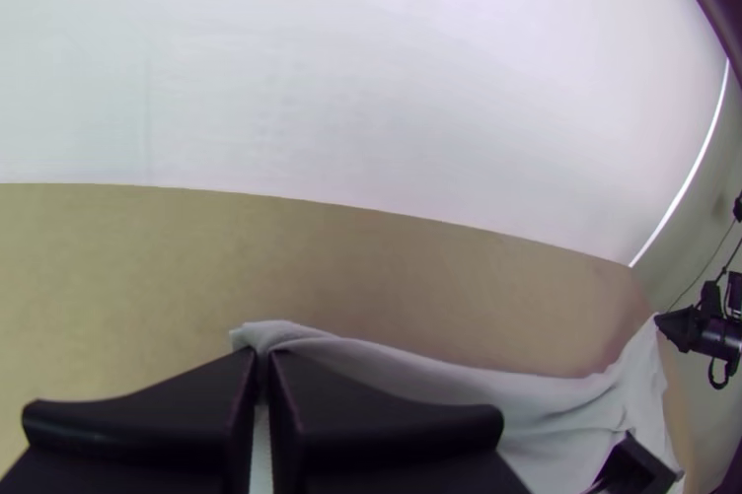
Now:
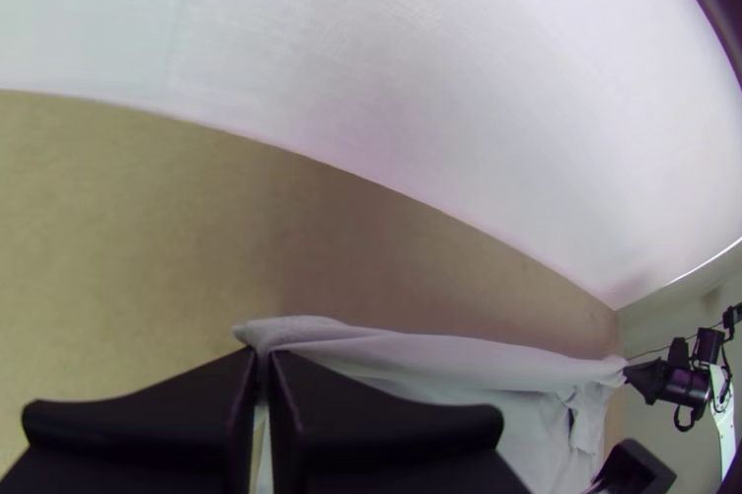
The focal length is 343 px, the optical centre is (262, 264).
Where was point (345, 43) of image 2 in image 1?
[251, 96]
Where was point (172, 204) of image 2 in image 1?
[153, 237]
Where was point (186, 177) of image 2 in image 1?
[162, 220]
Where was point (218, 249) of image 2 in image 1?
[190, 260]
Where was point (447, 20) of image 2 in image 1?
[313, 51]
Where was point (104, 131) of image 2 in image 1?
[99, 200]
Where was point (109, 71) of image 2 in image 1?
[97, 158]
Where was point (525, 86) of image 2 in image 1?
[399, 75]
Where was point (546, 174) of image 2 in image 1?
[465, 144]
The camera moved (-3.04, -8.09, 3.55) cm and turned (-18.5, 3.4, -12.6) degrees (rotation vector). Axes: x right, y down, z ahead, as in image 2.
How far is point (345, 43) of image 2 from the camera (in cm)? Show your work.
In image 1: (251, 96)
Lens distortion: too large to triangulate
Estimated depth ≈ 15.6 cm
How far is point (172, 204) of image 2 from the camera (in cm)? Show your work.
In image 1: (153, 237)
Lens distortion: small
Without the rotation = (153, 237) rotated by (18.5, -3.4, 12.6) degrees = (141, 88)
Shift in y = 88 - 204 = -116 px
Pixels from centre = 88 - 264 = -176 px
Depth = (focal length · move down - pixels from centre · move ahead) / shift = (343 · (-8.09) - (-176) · 3.55) / (-116) = (-2774.87 - (-624.8)) / (-116) = -2150.07 / (-116) = 18.5 cm
